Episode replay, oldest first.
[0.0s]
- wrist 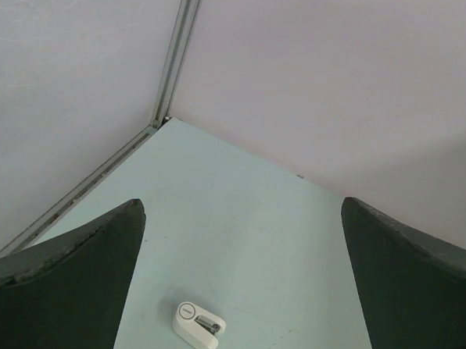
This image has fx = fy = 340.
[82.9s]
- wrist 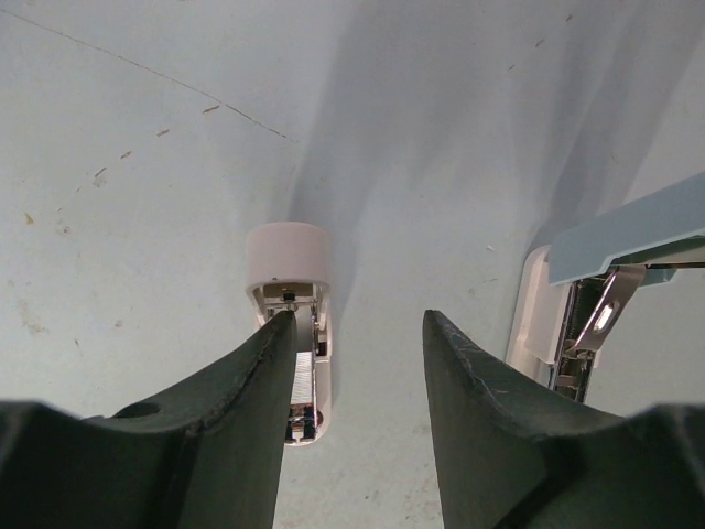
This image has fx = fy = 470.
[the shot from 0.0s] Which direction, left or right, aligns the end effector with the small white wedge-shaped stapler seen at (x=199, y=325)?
left

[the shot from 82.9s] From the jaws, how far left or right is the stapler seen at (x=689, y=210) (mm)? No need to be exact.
84 to the right

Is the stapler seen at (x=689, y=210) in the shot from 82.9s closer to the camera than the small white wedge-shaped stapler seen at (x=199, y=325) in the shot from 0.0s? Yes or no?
yes

